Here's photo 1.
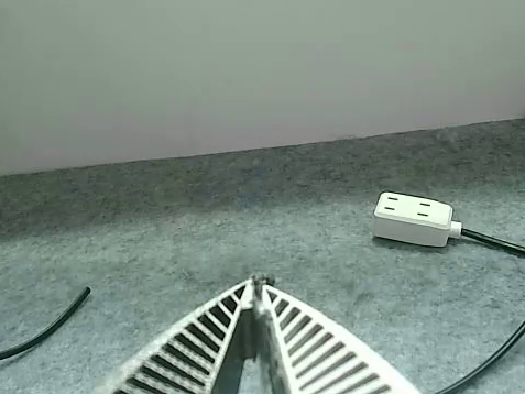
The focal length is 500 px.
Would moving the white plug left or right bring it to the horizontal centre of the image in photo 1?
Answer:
Left.
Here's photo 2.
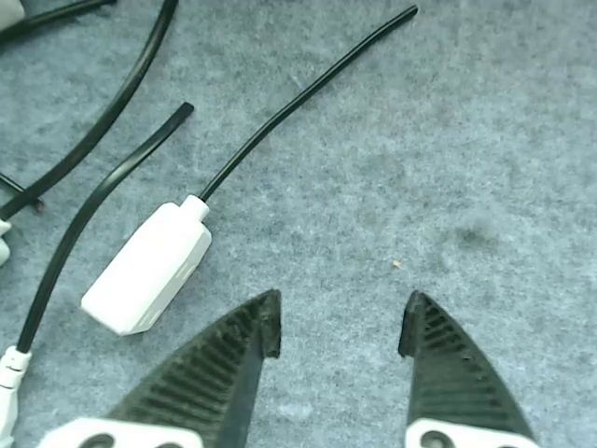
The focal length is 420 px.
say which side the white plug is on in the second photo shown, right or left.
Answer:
Left.
